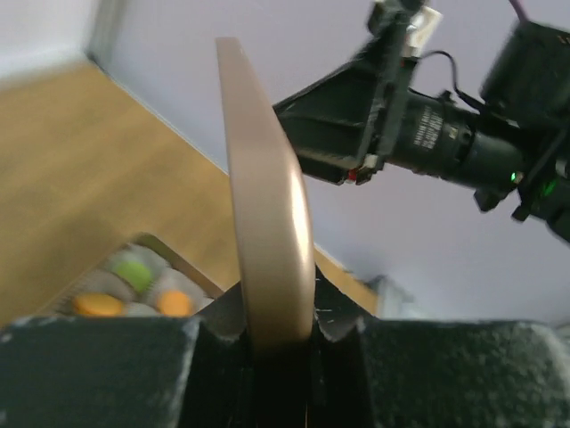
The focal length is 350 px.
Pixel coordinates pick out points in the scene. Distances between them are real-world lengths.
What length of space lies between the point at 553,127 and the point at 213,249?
1.435 feet

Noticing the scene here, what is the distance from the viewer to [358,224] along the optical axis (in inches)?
27.70

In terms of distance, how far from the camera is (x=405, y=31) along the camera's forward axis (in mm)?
215

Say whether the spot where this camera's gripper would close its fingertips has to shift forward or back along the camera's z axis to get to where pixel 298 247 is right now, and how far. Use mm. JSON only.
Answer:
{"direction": "back", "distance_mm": 83}

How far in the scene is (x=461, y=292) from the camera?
723 millimetres

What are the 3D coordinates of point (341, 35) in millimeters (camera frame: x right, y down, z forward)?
(82, -277, 527)

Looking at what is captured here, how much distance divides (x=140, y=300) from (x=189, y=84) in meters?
0.420

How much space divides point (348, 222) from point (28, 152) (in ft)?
1.764

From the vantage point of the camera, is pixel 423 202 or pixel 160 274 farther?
pixel 423 202

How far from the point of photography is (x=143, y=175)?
542 mm

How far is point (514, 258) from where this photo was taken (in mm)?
648

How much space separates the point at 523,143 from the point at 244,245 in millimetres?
246

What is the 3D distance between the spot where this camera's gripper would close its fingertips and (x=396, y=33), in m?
0.161

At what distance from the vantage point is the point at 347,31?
1.712ft

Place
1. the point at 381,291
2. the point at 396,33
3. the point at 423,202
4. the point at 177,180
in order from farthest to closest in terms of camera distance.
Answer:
the point at 381,291
the point at 423,202
the point at 177,180
the point at 396,33

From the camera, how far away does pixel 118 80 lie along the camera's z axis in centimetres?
65.0

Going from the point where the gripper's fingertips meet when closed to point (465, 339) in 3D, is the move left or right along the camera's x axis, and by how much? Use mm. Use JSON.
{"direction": "right", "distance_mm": 19}

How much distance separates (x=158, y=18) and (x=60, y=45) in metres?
0.167

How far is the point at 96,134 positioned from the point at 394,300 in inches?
25.02

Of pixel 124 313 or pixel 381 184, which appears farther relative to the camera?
pixel 381 184

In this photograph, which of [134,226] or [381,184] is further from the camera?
[381,184]

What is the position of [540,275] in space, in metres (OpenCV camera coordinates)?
(0.477, 0.112, 0.651)

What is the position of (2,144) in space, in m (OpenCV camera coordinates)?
(-0.361, -0.092, 0.435)

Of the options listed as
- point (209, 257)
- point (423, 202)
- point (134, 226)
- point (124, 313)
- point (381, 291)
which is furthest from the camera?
point (381, 291)

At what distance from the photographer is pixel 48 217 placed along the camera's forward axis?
1.365 feet

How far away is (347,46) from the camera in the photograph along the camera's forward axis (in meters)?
0.533

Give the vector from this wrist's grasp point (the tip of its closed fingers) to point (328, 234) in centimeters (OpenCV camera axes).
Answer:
(8.7, 2.1, 58.8)
